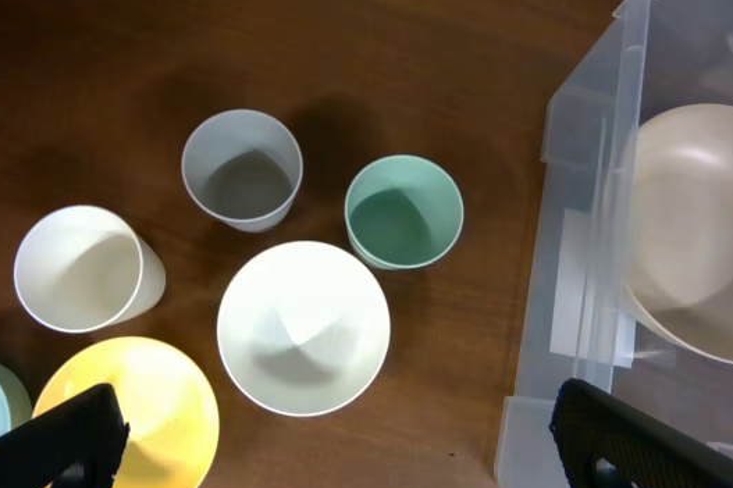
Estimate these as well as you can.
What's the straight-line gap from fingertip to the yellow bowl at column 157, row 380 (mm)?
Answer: 289mm.
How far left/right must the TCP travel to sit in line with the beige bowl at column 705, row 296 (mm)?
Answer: Right 313mm.
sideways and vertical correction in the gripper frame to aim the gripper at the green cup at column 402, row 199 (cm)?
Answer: Right 4.8cm; down 5.4cm.
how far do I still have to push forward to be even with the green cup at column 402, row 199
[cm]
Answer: 27.5cm.
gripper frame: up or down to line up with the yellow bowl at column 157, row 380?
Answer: Down.
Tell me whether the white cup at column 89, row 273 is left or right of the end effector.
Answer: Left.
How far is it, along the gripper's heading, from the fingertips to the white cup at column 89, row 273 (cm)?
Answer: 22.8cm.
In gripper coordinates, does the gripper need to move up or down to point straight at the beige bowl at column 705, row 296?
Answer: Down.
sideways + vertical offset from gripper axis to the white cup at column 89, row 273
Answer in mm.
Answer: Left 194mm; down 96mm.
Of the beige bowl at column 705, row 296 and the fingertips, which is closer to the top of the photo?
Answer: The beige bowl at column 705, row 296.
